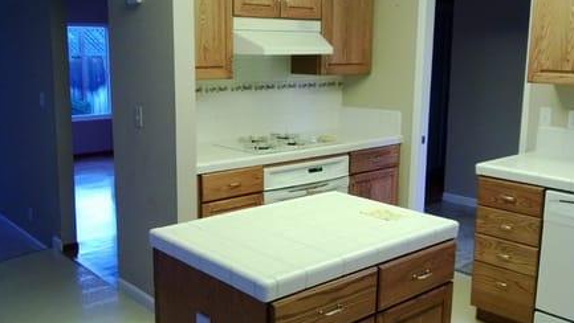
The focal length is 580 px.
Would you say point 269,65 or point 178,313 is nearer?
point 178,313

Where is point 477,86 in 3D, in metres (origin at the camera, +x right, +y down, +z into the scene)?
(1.85, -0.73, 5.71)

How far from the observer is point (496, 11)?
215 inches

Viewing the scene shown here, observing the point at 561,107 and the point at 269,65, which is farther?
the point at 269,65

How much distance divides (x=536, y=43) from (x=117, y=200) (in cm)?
273

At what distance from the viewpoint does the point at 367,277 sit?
1954mm

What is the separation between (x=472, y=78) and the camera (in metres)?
5.74

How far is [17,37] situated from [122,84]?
5.50ft

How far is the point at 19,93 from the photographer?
15.7 feet

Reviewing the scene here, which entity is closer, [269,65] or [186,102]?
[186,102]

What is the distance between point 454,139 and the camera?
596 centimetres

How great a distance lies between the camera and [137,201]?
359 centimetres

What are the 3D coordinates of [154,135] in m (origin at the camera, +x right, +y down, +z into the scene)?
(-0.77, -0.15, 3.36)

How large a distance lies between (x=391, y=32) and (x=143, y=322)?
2780 millimetres

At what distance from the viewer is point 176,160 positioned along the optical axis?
10.5 feet

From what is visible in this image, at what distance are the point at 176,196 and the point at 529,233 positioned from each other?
1.93 metres

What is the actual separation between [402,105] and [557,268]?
1.82 m

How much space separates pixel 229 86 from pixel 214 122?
290mm

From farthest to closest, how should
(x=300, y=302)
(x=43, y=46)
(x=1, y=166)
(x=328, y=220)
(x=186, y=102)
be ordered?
(x=1, y=166), (x=43, y=46), (x=186, y=102), (x=328, y=220), (x=300, y=302)

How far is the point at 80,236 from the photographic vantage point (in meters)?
5.06

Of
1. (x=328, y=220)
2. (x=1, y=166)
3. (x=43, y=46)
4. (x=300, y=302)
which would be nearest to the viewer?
(x=300, y=302)

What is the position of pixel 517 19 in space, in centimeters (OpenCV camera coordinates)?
(209, -129, 535)

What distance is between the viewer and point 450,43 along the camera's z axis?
683 centimetres
